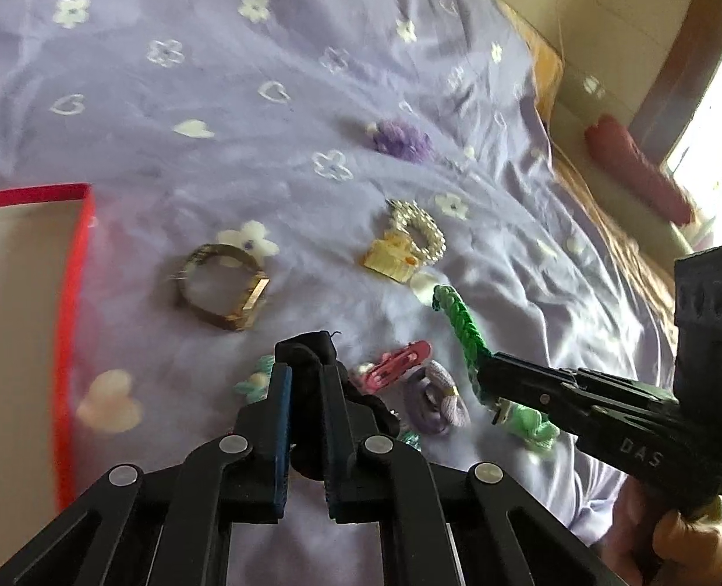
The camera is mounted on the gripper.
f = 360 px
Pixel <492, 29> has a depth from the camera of 55.5cm.
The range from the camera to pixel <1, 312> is 14.0cm.
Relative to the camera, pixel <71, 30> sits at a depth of 22.1cm.
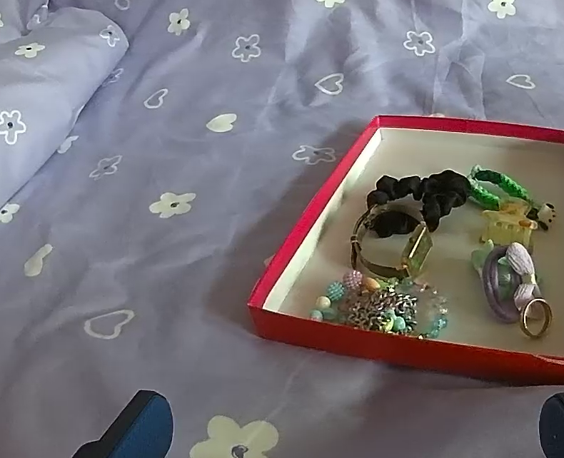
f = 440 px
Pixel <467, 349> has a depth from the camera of 19.9cm.
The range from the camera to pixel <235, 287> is 30.5cm.
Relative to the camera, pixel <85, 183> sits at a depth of 47.2cm.
